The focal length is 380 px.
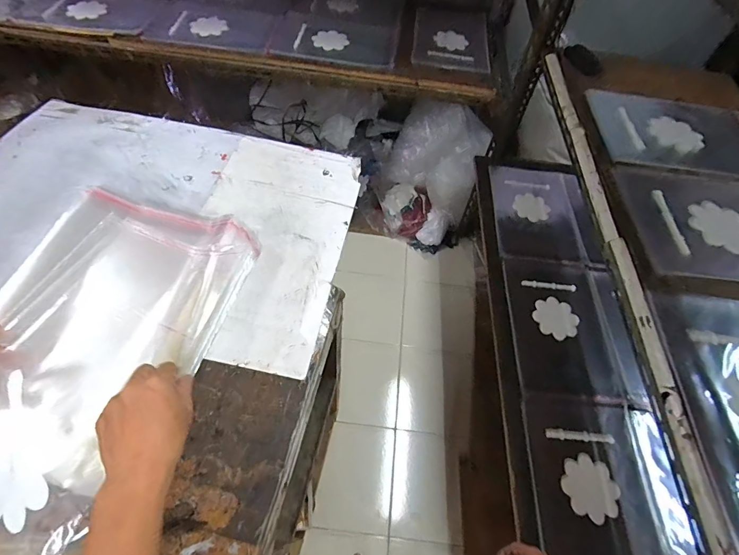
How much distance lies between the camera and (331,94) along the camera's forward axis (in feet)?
6.284

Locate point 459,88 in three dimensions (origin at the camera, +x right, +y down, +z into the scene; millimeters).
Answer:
(285, -595, 1201)

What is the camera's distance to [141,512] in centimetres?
31.8

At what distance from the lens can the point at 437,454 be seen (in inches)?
51.21

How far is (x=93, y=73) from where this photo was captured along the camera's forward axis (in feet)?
6.833

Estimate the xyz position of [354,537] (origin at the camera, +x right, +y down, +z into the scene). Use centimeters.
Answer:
(-4.4, 77.0, 113.3)

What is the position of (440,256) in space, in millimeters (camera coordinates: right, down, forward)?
(324, -96, 1733)

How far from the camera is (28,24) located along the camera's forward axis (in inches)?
48.75

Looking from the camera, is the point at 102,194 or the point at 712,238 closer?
the point at 102,194

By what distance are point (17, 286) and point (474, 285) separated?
1464 mm

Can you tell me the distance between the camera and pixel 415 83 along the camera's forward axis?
1.230 m

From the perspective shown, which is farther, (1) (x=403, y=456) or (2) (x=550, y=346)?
(1) (x=403, y=456)

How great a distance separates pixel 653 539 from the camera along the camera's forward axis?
0.766 meters

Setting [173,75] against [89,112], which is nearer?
[89,112]

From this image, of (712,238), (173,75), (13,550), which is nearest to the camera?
(13,550)

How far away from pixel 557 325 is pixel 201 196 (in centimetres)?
90.6

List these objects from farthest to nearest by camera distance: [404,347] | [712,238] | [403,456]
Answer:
[404,347]
[403,456]
[712,238]

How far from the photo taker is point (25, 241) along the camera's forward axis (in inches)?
25.40

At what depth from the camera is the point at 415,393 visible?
5.001 ft

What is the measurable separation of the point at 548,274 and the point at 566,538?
2.216 feet

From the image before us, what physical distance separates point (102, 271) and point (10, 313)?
0.116 m

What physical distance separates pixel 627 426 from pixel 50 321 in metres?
1.127

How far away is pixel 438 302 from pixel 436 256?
0.702 ft
